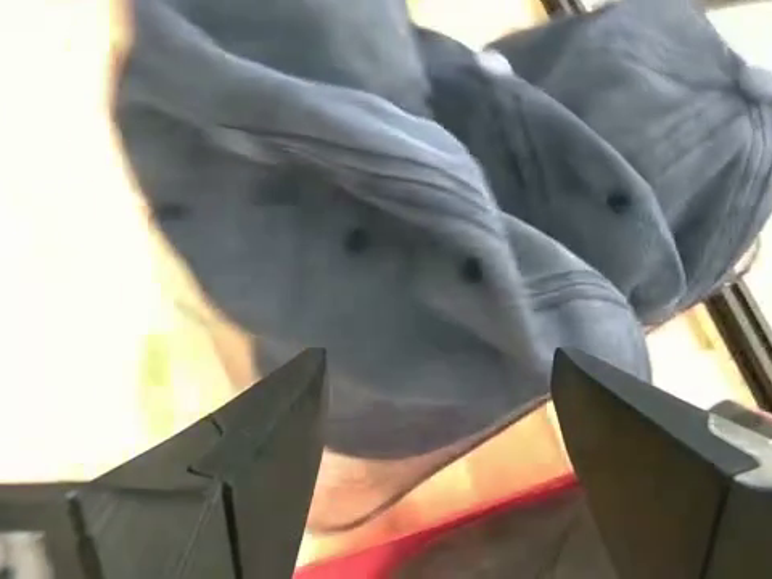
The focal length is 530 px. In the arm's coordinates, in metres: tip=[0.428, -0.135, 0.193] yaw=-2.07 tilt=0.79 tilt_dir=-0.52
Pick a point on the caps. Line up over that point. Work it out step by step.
Caps: at (406, 242)
Going straight down, the gripper lands at: (431, 435)
Gap right in the picture ~ -0.010 m
Gap up in the picture ~ 0.052 m
Picture right, in the arm's axes = (cos(yaw), sin(yaw)) = (cos(-2.07), sin(-2.07)) = (-0.479, -0.878)
Picture up, in the arm's axes = (-sin(yaw), cos(yaw)) = (0.878, -0.479)
Move = gap right * picture right + gap up * picture up = -0.010 * (-0.479, -0.878) + 0.052 * (0.878, -0.479) = (0.050, -0.016) m
Target = tip + move = (0.428, -0.135) + (0.050, -0.016) = (0.478, -0.151) m
Length of the move = sqrt(0.050**2 + (-0.016)**2) = 0.052 m
Lined up already (within 0.02 m)? 0.052 >= 0.02, so no
